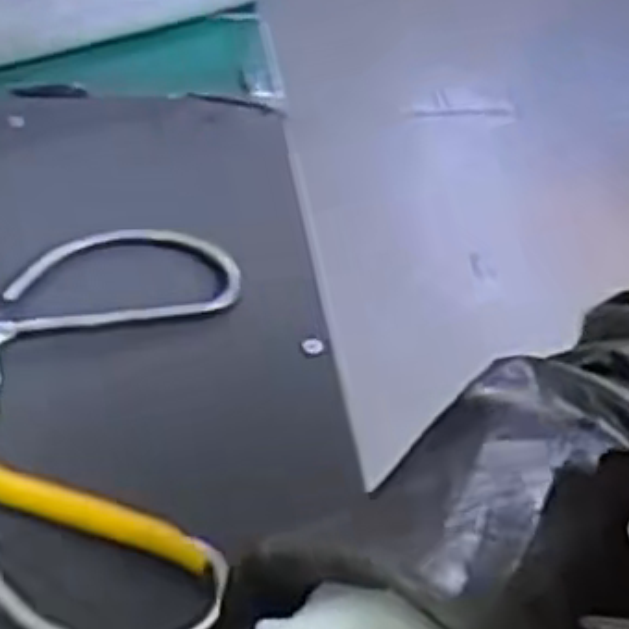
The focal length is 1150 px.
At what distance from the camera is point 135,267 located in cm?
45.4

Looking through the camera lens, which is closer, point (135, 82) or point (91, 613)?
point (91, 613)

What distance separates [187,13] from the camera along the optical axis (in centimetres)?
54.6

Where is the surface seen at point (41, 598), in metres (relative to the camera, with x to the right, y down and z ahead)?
(-0.084, 0.088, 0.355)

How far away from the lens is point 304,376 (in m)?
0.435

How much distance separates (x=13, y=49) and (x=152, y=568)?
10.41 inches

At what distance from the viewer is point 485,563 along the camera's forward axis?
254mm

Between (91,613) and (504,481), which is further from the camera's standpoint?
(91,613)

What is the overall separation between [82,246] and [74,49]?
0.126 meters

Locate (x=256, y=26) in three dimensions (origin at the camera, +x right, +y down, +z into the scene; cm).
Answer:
(-2.9, -14.3, 56.8)

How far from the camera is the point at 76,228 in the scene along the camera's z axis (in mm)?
511

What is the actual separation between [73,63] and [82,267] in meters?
0.125

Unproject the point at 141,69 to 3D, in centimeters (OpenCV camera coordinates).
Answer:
(-8.2, -11.6, 53.8)

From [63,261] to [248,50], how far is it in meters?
0.182

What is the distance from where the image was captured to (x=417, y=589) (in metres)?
0.244

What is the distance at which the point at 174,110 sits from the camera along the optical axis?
51.4 cm

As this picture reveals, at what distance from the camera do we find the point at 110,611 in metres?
0.355

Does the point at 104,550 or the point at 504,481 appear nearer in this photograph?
the point at 504,481

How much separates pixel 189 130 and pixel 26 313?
132 mm

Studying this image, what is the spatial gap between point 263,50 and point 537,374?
29.9 centimetres

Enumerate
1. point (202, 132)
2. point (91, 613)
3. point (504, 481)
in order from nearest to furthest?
point (504, 481)
point (91, 613)
point (202, 132)

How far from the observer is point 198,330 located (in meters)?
0.438

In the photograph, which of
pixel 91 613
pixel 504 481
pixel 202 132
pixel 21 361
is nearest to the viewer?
pixel 504 481
